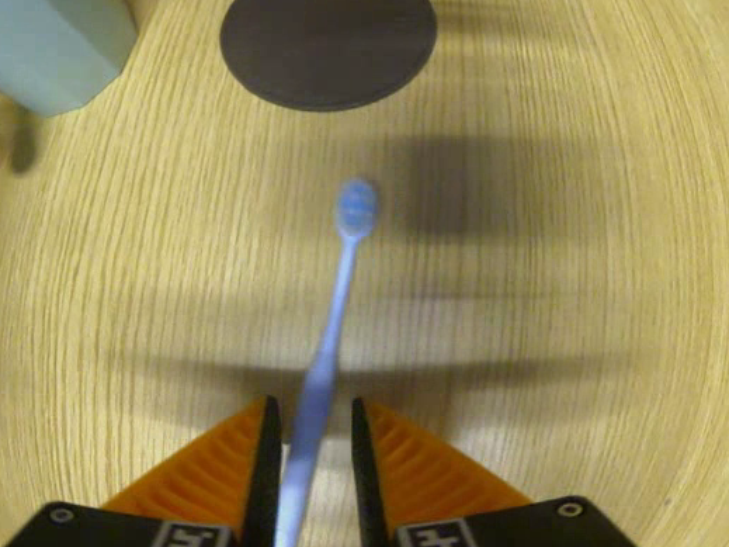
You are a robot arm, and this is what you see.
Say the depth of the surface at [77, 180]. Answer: 15.2 centimetres
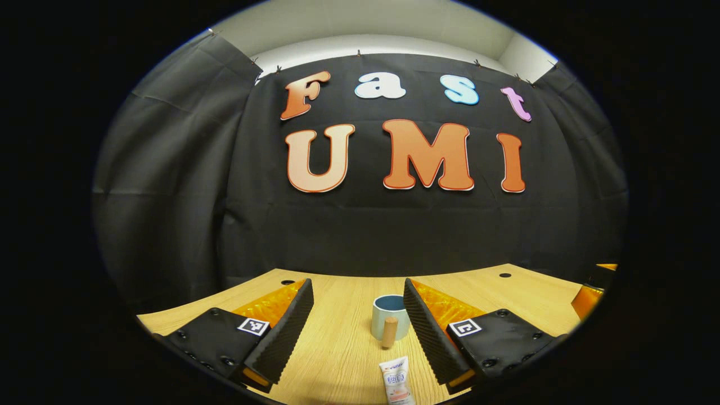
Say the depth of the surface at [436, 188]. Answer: 68.1 centimetres
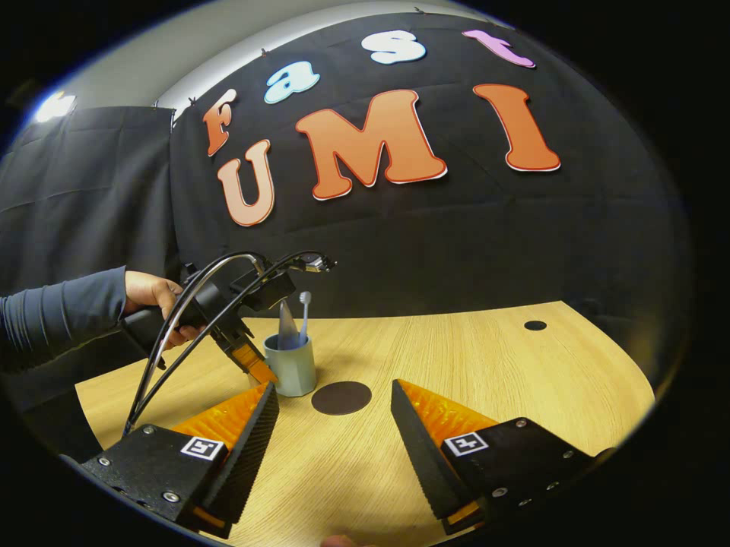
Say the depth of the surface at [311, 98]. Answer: 51.8 centimetres
